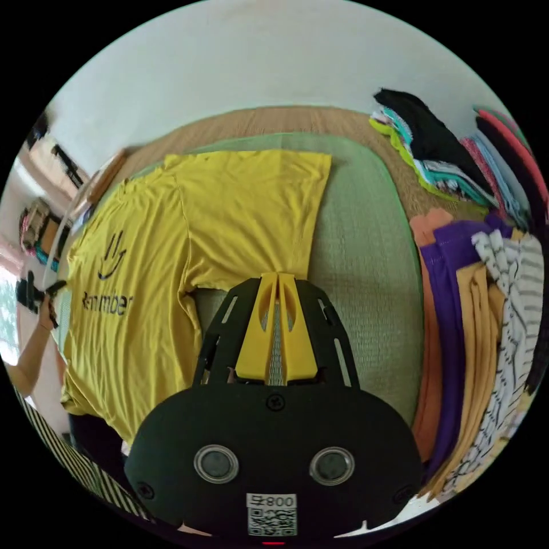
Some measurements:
I want to know how far point [388, 170] is from the camera.
(1) 0.124 metres (2) 0.861 metres (3) 0.236 metres (4) 0.451 metres
Answer: (3)
Which is farther away in this picture, point [401, 233] or point [385, 321]?
(1) point [401, 233] (2) point [385, 321]
Answer: (1)
How big is the depth gap between point [273, 169] and point [382, 262]?
(1) 0.065 metres (2) 0.124 metres
Answer: (1)
For this image, determine the depth of point [364, 296].
(1) 0.270 metres (2) 0.179 metres
Answer: (2)
Estimate how far from the lens point [343, 245] is.
(1) 0.951 metres (2) 0.200 metres (3) 2.072 metres (4) 0.436 metres
Answer: (2)
Work out how far point [385, 321] is from point [388, 170].
(1) 1.067 metres (2) 0.565 metres (3) 0.299 metres (4) 2.016 metres
Answer: (3)
